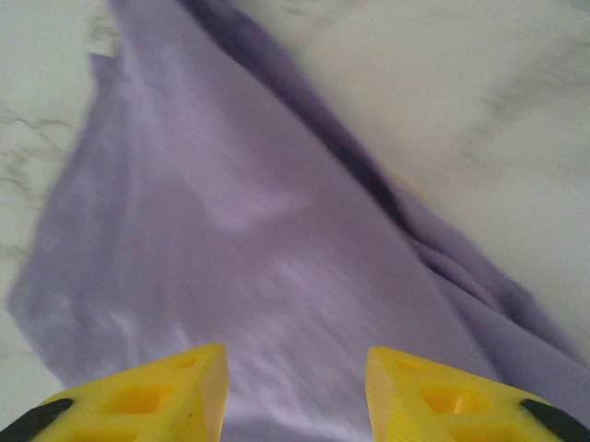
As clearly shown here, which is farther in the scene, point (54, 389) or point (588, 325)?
point (54, 389)

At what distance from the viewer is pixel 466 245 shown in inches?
5.40

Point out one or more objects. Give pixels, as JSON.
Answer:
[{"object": "cloth", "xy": [230, 230]}]

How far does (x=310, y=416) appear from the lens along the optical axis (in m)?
0.144

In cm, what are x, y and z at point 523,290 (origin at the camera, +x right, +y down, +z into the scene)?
(8.4, 2.4, 13.2)

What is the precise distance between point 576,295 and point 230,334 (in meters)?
0.132

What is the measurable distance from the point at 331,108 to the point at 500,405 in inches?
4.64

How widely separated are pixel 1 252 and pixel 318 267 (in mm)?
250

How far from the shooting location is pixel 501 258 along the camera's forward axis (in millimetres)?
133

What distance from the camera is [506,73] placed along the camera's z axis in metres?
0.122

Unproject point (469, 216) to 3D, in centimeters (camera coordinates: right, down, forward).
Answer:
(6.5, -0.3, 13.5)

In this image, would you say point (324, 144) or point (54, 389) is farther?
point (54, 389)

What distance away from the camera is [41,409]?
0.062 meters

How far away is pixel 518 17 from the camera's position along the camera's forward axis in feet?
0.388

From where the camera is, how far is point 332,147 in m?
0.150

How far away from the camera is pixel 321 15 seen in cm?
14.2

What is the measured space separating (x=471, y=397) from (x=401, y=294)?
6.0cm

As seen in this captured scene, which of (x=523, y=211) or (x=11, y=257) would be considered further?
(x=11, y=257)
